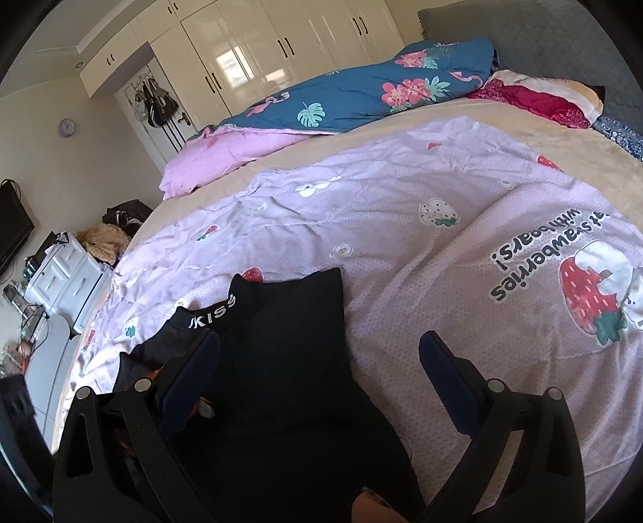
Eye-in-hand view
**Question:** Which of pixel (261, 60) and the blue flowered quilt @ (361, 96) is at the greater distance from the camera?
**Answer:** pixel (261, 60)

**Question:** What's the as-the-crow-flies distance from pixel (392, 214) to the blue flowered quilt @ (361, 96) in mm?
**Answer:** 668

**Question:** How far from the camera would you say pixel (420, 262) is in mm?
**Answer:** 265

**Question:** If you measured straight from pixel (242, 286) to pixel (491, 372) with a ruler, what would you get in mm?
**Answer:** 317

